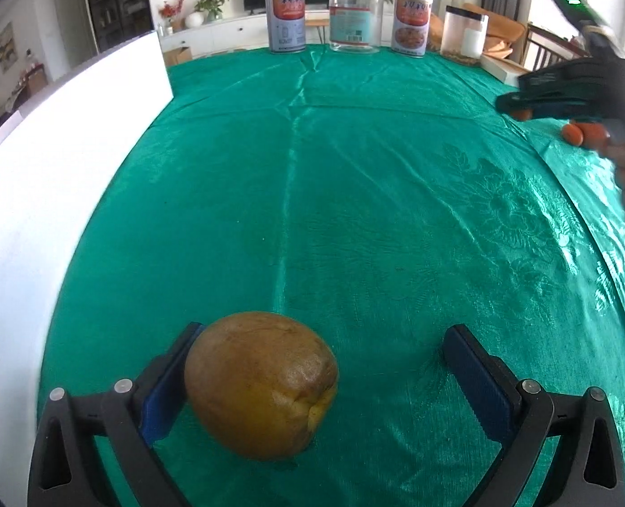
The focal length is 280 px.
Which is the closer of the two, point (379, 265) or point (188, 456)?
point (188, 456)

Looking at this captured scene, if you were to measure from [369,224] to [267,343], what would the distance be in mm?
96

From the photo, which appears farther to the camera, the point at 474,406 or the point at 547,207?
the point at 547,207

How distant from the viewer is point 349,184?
0.166 m

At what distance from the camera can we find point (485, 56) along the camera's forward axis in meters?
0.355

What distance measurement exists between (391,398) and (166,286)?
119 millimetres

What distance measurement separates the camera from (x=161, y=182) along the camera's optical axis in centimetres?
18.0

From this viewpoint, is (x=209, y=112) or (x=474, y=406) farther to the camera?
(x=209, y=112)

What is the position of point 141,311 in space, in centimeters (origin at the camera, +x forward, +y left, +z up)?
(12.1, 8.8, -3.0)

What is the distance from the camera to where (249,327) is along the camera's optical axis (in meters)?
0.075

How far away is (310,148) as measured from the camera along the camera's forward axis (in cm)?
19.1

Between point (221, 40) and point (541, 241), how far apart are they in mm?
2901

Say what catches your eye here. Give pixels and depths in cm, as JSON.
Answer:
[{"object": "brown-yellow pear", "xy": [261, 384], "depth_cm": 6.4}]

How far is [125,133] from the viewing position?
0.203 metres

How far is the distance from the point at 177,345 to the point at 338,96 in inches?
10.14

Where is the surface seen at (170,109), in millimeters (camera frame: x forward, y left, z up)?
(261, 167, 166)

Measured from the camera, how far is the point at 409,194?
0.525 feet

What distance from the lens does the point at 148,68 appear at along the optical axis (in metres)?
0.217
